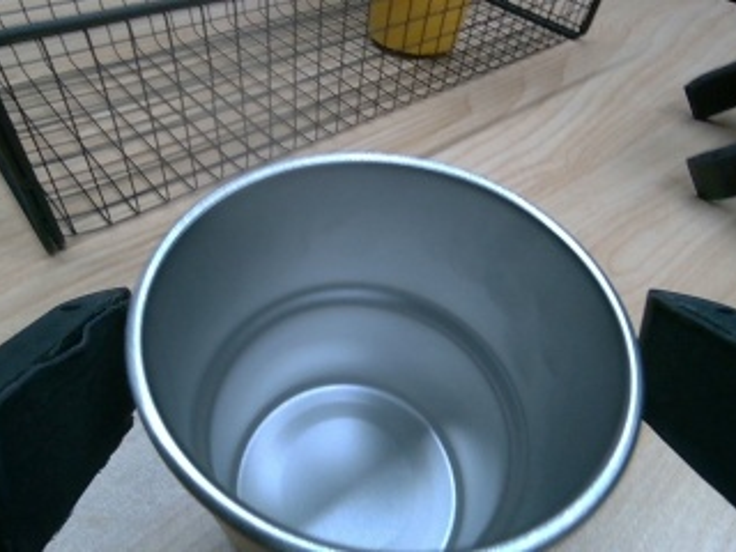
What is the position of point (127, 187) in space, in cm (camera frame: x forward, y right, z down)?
(21.1, -10.6, -3.9)

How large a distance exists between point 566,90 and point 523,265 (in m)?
0.25

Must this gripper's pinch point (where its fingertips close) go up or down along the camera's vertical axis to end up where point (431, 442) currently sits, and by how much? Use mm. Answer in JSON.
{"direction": "down", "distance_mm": 40}

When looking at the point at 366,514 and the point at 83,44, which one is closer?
the point at 366,514

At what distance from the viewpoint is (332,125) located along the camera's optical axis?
0.26 m

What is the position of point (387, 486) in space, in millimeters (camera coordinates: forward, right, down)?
(136, 5, 57)

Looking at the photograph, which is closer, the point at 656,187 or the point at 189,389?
the point at 189,389

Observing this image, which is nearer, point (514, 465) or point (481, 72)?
point (514, 465)

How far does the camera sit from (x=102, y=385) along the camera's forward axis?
0.230 feet

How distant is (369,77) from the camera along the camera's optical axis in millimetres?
297

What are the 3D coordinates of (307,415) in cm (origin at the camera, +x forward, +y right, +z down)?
(14.4, -1.8, 4.1)

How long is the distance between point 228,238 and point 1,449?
0.05m

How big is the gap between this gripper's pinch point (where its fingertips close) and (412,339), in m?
0.03

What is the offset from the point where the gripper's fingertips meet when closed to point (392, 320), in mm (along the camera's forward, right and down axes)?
(19, 4, 5)

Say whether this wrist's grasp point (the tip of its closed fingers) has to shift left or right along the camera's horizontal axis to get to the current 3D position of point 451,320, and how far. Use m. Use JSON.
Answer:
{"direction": "right", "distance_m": 0.018}

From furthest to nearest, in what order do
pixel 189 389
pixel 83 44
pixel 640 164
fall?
pixel 83 44
pixel 640 164
pixel 189 389

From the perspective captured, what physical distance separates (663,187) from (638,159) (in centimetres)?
2.3

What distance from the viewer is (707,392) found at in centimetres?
7.4

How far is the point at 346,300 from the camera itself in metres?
0.13

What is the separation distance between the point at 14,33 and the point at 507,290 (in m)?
0.15

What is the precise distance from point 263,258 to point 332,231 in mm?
17

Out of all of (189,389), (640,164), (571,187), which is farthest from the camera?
(640,164)

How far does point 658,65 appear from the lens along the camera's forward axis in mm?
350

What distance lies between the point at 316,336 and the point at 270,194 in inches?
1.88

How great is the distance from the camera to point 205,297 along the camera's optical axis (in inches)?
3.87

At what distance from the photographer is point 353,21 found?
0.35 m

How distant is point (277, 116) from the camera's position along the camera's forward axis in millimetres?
258
